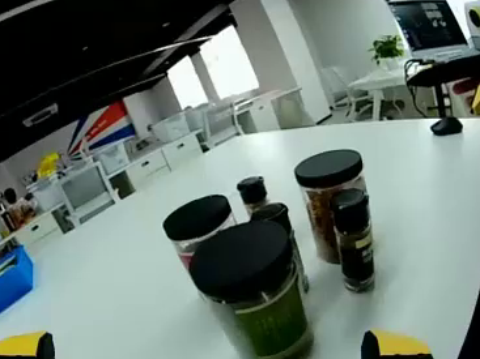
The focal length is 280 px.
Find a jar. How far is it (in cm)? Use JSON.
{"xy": [245, 272], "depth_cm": 18.7}
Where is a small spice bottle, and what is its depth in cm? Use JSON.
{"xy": [349, 205], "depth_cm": 22.5}
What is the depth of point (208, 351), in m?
0.277
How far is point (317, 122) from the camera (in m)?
4.003
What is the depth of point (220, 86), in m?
5.733
